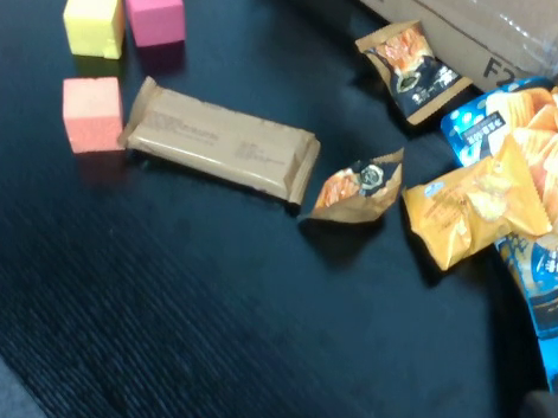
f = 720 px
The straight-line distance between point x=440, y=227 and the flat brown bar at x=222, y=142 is 0.160 m.
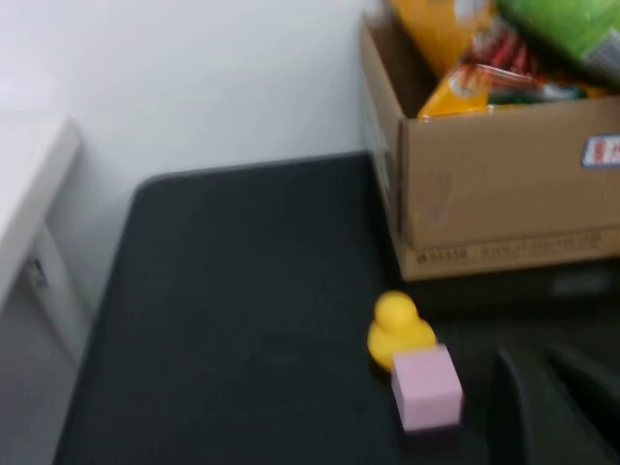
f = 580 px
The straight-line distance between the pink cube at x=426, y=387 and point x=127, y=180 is 0.437 m.
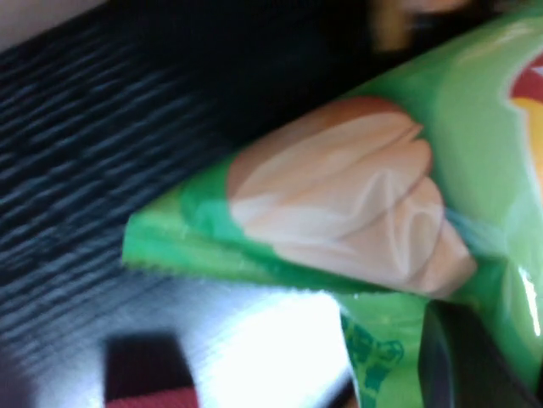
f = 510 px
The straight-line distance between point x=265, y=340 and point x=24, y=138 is 0.113 m.
